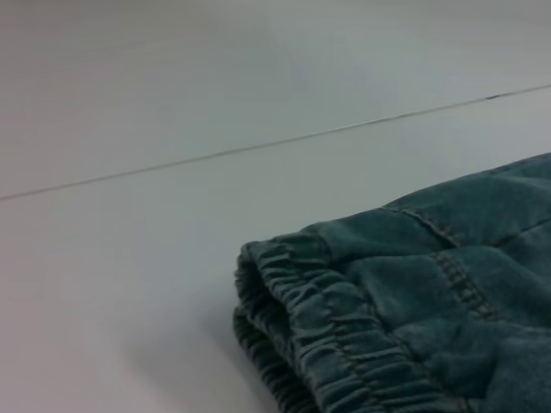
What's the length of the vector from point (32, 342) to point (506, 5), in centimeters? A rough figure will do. Roughly 91 cm.
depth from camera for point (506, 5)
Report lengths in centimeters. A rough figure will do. 96 cm, roughly.
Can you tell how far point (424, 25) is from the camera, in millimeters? It's 832 mm away.
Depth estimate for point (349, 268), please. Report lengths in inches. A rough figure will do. Looks like 11 in.
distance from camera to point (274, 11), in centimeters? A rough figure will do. Somewhere near 87 cm.
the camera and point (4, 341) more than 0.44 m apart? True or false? false
